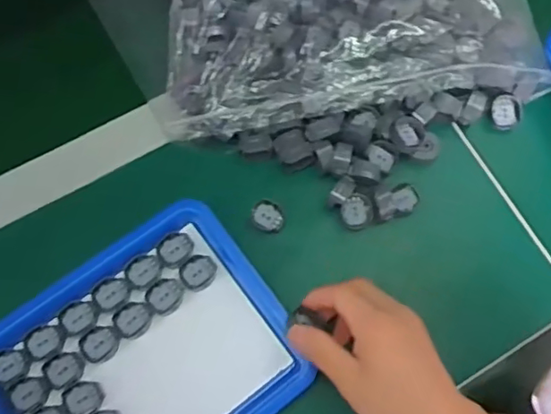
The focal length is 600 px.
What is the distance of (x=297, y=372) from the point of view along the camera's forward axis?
1.452 feet

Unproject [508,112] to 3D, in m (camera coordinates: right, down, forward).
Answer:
(0.203, -0.082, 0.511)

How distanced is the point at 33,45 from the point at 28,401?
0.702 m

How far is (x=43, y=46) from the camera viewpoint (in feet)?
3.299

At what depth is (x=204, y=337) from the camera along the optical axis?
1.536 ft

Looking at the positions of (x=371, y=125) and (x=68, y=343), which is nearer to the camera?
(x=68, y=343)

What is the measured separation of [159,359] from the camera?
46.5 cm

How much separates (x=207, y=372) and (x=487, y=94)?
0.333m

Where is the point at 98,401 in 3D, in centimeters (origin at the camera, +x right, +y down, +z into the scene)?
(-13.2, 14.6, 45.5)

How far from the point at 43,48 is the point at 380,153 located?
0.707m

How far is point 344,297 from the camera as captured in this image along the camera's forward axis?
1.367 feet

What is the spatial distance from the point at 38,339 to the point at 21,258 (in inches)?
3.83

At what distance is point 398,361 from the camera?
1.302ft

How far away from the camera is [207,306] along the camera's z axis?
1.551 feet

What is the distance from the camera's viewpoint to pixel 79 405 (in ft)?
1.484

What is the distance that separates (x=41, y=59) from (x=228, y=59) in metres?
0.659

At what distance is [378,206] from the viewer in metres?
0.482

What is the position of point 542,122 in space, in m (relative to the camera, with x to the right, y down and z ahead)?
(0.235, -0.074, 0.513)

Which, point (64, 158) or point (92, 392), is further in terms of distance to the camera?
point (64, 158)
